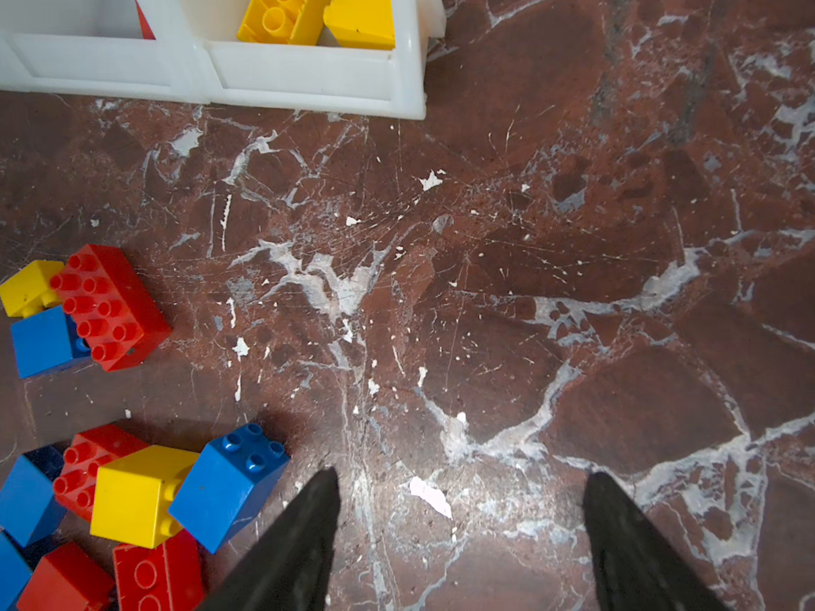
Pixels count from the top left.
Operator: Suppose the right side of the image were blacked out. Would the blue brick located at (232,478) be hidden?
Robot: no
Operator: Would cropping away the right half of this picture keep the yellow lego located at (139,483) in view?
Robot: yes
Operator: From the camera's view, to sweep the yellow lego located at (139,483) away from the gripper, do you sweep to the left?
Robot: yes
